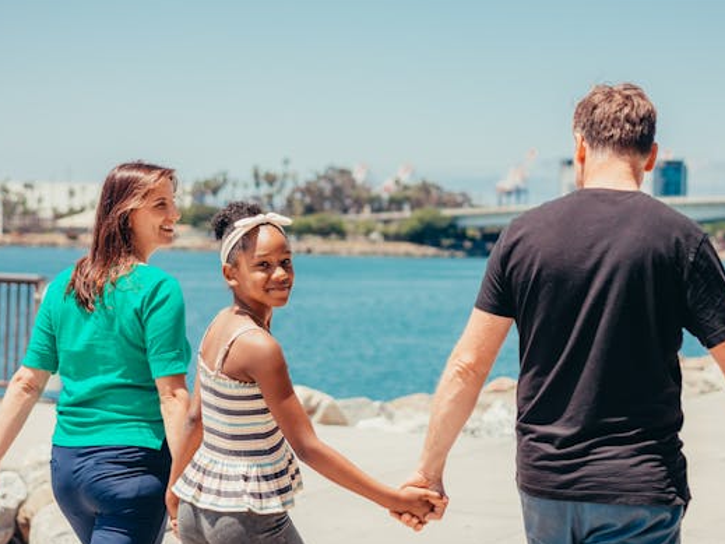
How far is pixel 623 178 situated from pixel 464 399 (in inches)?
29.4

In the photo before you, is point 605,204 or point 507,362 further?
point 507,362

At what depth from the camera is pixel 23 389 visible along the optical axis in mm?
3782

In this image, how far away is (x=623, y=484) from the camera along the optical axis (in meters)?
2.90

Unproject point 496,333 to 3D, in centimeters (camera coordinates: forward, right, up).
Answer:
(320, 36, -16)

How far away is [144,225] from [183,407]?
0.60m

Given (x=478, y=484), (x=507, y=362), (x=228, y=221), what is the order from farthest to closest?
(x=507, y=362) > (x=478, y=484) > (x=228, y=221)

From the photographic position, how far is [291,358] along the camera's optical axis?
43.0 metres

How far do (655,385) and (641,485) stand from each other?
0.82 feet

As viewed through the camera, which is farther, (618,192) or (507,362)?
(507,362)

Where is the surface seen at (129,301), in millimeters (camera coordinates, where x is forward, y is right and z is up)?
(3478, -669, -84)

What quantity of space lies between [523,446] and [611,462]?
0.79 feet

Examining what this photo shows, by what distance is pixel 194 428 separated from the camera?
3318 mm

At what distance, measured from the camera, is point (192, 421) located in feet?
10.9

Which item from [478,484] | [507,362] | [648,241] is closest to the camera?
[648,241]

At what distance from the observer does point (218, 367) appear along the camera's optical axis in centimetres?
318

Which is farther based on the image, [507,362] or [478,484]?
[507,362]

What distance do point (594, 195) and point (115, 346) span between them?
1.44 m

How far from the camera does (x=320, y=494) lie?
24.6ft

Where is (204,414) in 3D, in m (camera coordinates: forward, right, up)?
(3.24, -0.42, -0.38)

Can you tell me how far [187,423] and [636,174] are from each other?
1388mm

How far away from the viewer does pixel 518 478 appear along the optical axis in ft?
10.2

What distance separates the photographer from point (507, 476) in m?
8.00
